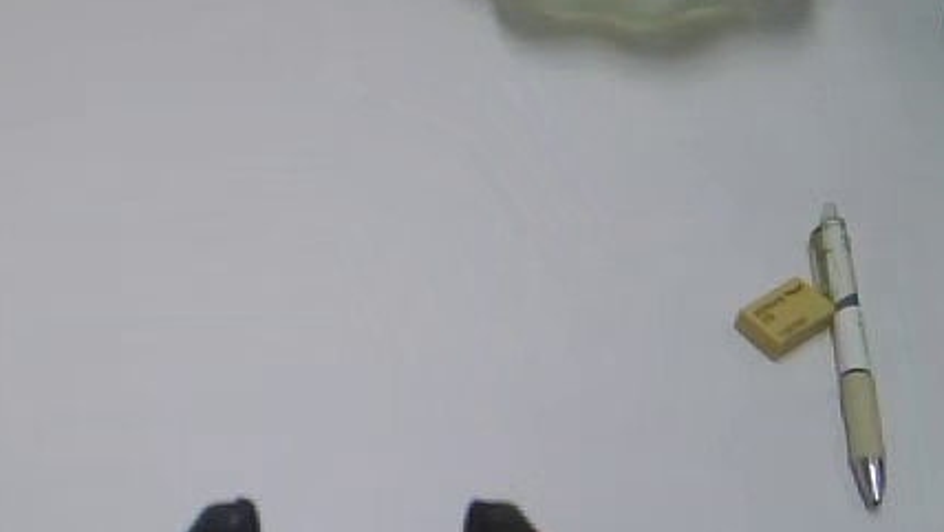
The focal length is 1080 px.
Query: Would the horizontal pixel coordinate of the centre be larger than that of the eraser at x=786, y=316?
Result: no
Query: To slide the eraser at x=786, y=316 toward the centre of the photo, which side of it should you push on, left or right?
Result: right
